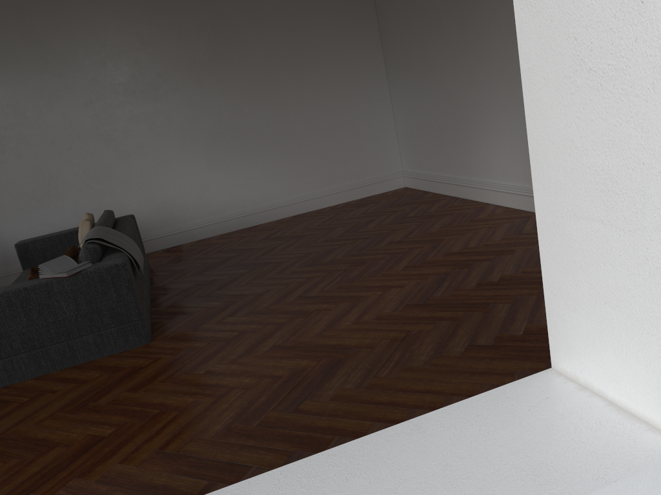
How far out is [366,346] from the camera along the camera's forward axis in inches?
134

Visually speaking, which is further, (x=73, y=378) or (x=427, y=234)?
(x=427, y=234)

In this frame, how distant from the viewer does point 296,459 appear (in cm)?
246

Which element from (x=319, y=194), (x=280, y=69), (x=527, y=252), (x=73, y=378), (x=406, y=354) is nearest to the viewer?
(x=406, y=354)

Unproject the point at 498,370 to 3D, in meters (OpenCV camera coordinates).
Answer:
(0.83, 0.55, 2.84)

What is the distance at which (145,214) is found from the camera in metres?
7.38

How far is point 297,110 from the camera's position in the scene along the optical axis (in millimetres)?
7694

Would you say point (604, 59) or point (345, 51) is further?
point (345, 51)

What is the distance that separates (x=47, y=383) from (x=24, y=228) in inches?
151

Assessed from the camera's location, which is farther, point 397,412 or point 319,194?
point 319,194

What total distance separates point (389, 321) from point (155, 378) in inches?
59.9

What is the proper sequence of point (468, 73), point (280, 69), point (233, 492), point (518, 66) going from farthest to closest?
point (280, 69), point (468, 73), point (518, 66), point (233, 492)

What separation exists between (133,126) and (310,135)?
2276 mm

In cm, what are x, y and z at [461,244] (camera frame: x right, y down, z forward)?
(115, -13, 501)

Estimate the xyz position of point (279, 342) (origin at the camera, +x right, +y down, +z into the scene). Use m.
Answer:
(-0.33, 0.54, 3.73)

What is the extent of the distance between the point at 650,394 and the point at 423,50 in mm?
6595

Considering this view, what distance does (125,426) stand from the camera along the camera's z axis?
3.05 meters

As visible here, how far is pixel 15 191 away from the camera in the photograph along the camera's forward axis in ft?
22.6

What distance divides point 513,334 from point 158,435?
6.44ft

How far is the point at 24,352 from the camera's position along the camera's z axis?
397 cm

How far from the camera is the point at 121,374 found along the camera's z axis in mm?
3738

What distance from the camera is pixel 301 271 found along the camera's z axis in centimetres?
522

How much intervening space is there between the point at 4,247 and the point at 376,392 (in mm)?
5934
